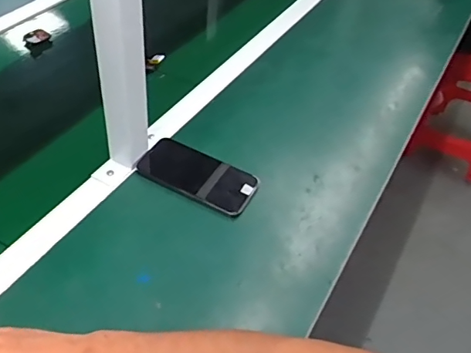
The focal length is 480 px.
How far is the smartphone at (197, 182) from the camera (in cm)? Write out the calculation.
Opposite edges: (145, 153), (250, 200)
Real span across the view: about 15.8 cm
Span in the image = sqrt((250 - 145)^2 + (200 - 153)^2) = 115 px
Depth = focal length * real span / span in the image = 480 * 15.8 / 115 = 65.9 cm
